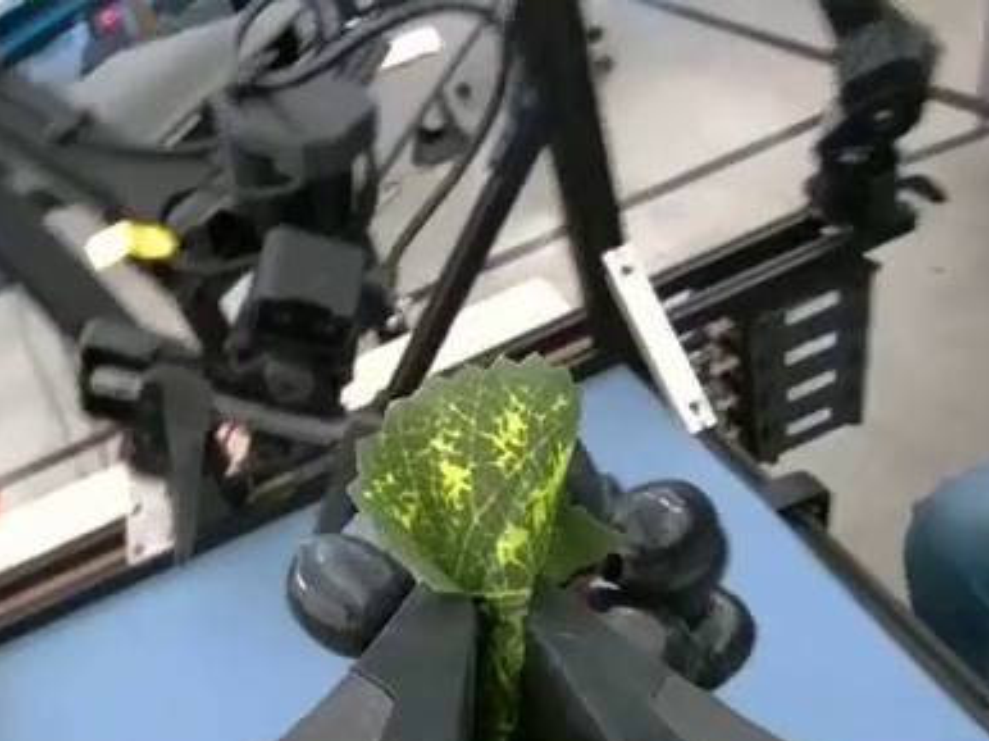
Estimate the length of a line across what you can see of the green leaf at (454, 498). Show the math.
Real size ≈ 2.6 cm
Edges: (437, 575), (484, 367)
Size in the image = sqrt((484 - 437)^2 + (575 - 367)^2) = 213 px
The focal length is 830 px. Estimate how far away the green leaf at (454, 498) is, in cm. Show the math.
Depth = focal length * real size / size in the image = 830 * 2.6 / 213 = 10.1 cm
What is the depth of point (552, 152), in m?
0.589
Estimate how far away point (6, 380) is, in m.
3.051
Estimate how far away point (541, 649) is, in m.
0.082
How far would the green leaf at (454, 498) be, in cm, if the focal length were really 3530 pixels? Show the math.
Depth = focal length * real size / size in the image = 3530 * 2.6 / 213 = 43.1 cm
